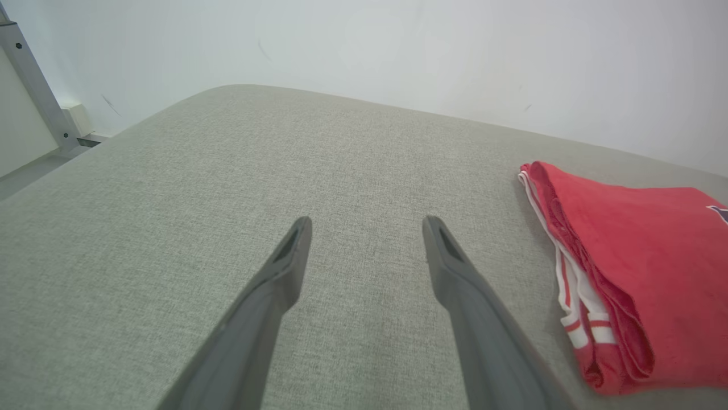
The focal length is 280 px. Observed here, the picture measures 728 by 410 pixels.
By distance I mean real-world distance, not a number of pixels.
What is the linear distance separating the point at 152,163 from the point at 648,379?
39.0cm

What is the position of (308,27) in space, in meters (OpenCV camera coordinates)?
(-0.118, -0.394, 0.557)

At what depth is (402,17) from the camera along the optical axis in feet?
1.73

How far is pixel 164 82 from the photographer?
0.66m

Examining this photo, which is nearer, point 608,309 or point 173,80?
point 608,309

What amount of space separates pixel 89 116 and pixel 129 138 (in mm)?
730

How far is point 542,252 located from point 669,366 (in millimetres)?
100

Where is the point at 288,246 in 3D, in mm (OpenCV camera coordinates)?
(-26, 10, 92)

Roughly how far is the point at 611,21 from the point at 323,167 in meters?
0.63

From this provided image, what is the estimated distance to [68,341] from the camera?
13.8 cm

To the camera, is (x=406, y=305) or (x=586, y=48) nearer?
(x=406, y=305)

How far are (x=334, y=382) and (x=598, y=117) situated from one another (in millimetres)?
746

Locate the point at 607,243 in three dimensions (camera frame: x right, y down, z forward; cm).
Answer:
(16.8, 1.8, 18.7)

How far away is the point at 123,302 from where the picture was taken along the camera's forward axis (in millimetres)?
158

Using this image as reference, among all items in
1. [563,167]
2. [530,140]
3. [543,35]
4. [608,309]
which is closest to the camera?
[608,309]

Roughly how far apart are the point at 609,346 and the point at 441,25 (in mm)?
587

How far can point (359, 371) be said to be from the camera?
0.489ft

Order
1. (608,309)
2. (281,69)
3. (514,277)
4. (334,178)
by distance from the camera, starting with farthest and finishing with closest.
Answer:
1. (281,69)
2. (334,178)
3. (514,277)
4. (608,309)

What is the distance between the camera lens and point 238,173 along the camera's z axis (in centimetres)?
24.9

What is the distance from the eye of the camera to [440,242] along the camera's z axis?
3.61 inches

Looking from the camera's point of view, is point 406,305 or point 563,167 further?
point 563,167

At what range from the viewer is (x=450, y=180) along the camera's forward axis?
0.27m

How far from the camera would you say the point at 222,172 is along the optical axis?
0.815 feet
